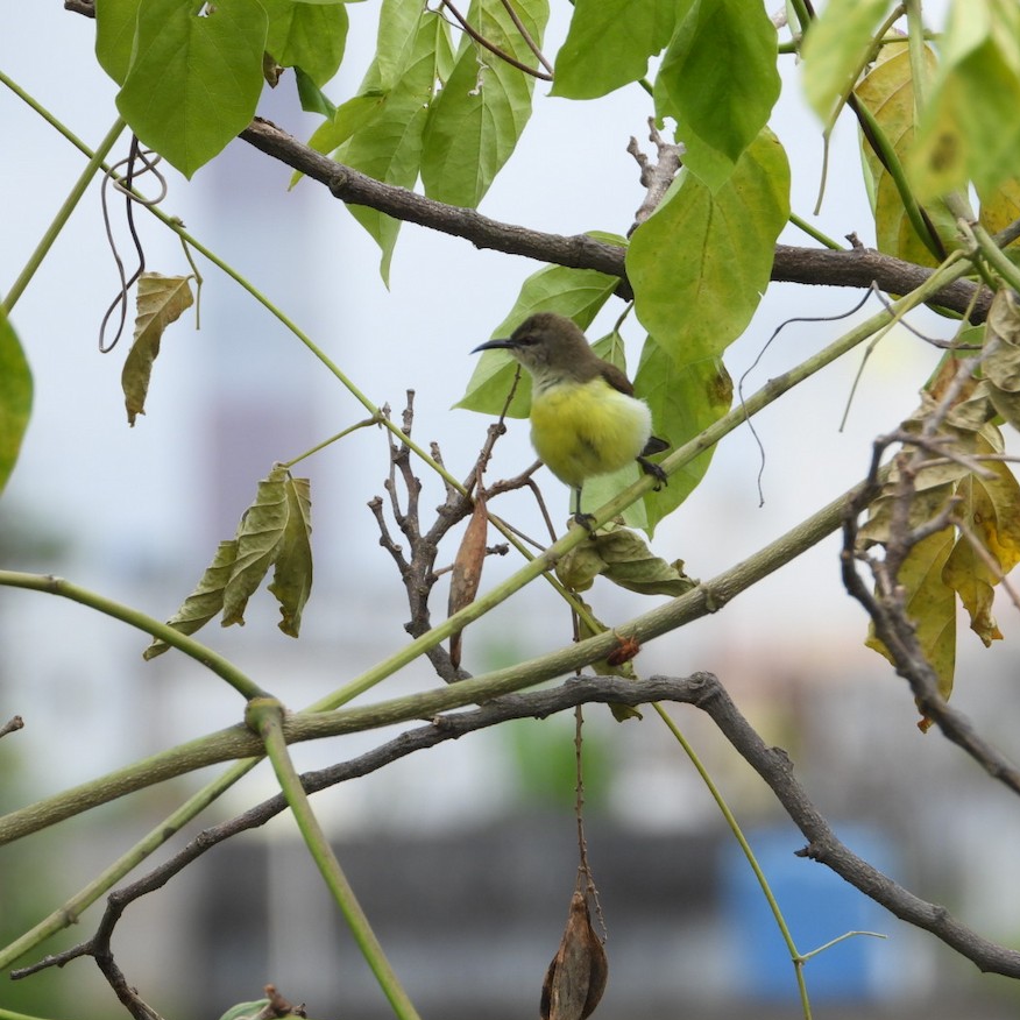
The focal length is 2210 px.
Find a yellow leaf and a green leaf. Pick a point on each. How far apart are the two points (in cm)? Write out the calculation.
Yellow leaf: at (901, 139), depth ≈ 70.0 cm
Green leaf: at (710, 252), depth ≈ 61.8 cm
Gap in the image plane ≈ 7.6 cm
Depth gap = 70.0 - 61.8 = 8.2 cm
Distance = √(gap in the image plane² + depth gap²) = √(7.6² + 8.2²) = 11.2 cm
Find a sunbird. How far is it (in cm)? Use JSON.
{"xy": [580, 405], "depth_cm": 78.2}
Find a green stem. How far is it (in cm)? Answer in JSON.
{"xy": [642, 484], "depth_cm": 58.5}
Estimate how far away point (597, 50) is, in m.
0.561
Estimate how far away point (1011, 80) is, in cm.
37.5
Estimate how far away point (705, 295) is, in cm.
62.4
